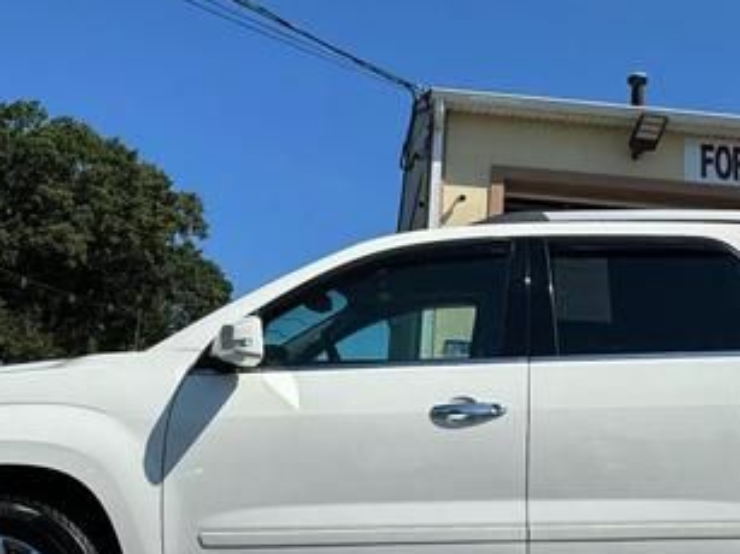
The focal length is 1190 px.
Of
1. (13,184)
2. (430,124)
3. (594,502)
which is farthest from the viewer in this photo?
(13,184)

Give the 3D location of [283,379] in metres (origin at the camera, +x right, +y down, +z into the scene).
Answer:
(-0.30, 0.36, 4.24)

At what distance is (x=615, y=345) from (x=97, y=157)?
185 feet

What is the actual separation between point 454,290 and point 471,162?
10091mm

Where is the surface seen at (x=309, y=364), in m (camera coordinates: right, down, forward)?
(-0.21, 0.31, 4.30)

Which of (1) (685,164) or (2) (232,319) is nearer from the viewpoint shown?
(2) (232,319)

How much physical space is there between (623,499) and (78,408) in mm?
1908

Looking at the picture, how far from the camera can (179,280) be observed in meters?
62.2

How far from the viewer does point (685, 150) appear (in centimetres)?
1477

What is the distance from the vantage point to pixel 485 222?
15.6ft

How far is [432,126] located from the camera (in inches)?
562

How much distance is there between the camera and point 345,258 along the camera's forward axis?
4531mm

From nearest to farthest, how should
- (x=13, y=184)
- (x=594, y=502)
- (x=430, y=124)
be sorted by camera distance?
(x=594, y=502), (x=430, y=124), (x=13, y=184)

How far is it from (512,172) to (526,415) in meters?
10.7

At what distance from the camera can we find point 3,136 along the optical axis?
57.9 metres

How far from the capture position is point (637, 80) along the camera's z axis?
16176 mm

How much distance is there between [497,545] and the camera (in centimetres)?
404

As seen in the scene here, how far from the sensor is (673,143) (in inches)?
581

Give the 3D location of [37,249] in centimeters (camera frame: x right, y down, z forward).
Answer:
(-1544, -135, 5706)

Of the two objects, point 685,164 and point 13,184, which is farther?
point 13,184

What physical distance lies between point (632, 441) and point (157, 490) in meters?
1.63

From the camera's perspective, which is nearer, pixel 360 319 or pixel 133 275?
pixel 360 319

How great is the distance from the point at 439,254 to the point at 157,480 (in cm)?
131
